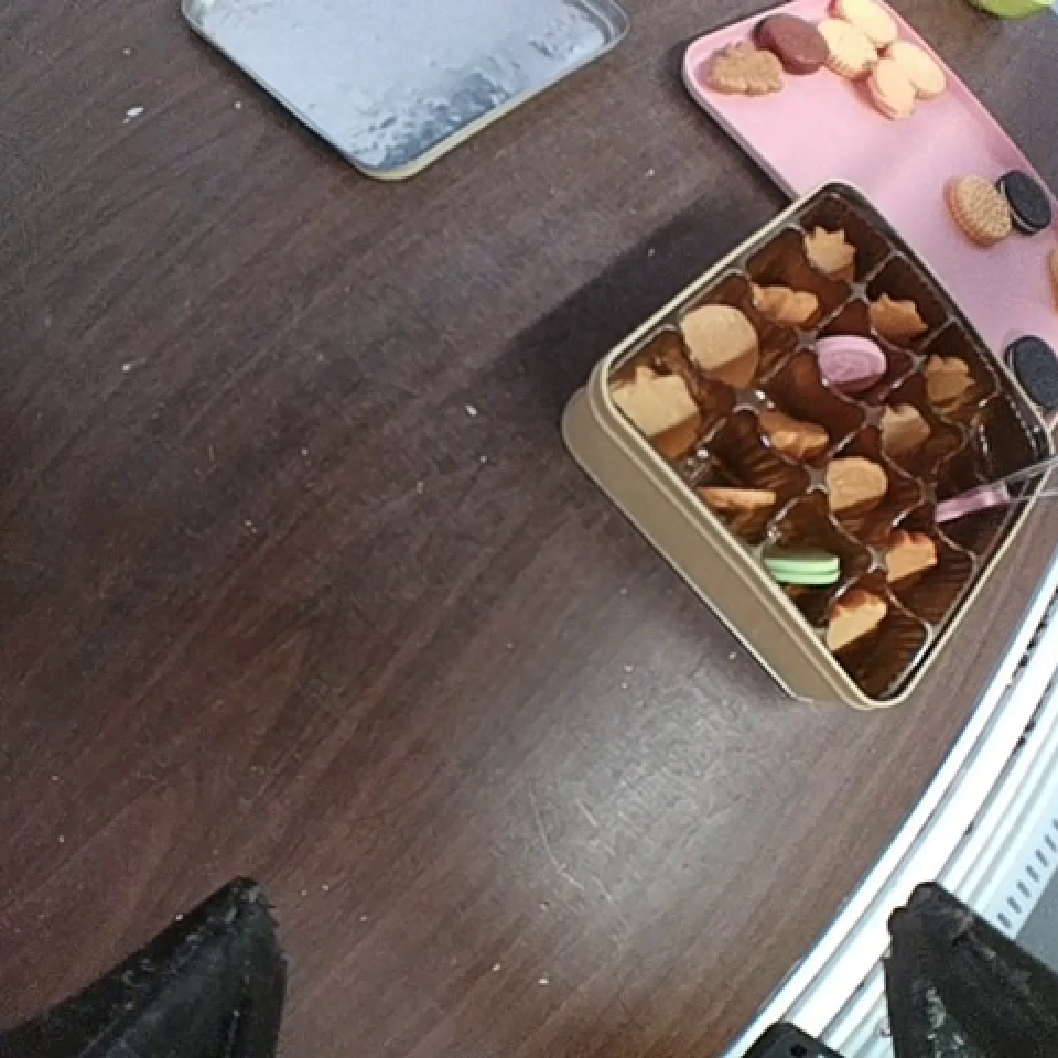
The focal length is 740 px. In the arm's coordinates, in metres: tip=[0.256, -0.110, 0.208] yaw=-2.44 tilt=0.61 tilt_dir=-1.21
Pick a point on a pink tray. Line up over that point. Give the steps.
Pink tray: pixel (814, 133)
Spot straight below the gripper: (467, 756)
Error right in the picture ≈ 0.182 m
Error up in the picture ≈ 0.337 m
Picture right, in the arm's axes = (cos(yaw), sin(yaw)) = (cos(-2.44), sin(-2.44)) = (-0.764, -0.645)
Picture up, in the arm's axes = (-sin(yaw), cos(yaw)) = (0.645, -0.764)
Move = error right × picture right + error up × picture up = 0.182 × (-0.764, -0.645) + 0.337 × (0.645, -0.764) = (0.078, -0.375) m
Target = tip + move = (0.256, -0.110) + (0.078, -0.375) = (0.334, -0.485) m
Length of the move = √(0.078² + (-0.375)²) = 0.383 m
Already lined up (within 0.02 m)? 0.383 ≥ 0.02, so no
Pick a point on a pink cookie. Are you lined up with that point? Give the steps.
Pink cookie: pixel (854, 362)
Spot straight below the gripper: (467, 756)
Error right in the picture ≈ 0.158 m
Error up in the picture ≈ 0.167 m
Picture right, in the arm's axes = (cos(yaw), sin(yaw)) = (cos(-2.44), sin(-2.44)) = (-0.764, -0.645)
Picture up, in the arm's axes = (-sin(yaw), cos(yaw)) = (0.645, -0.764)
Move = error right × picture right + error up × picture up = 0.158 × (-0.764, -0.645) + 0.167 × (0.645, -0.764) = (-0.013, -0.229) m
Target = tip + move = (0.256, -0.110) + (-0.013, -0.229) = (0.243, -0.339) m
Length of the move = √((-0.013)² + (-0.229)²) = 0.229 m
Lined up (within 0.02 m)? 0.229 ≥ 0.02, so no
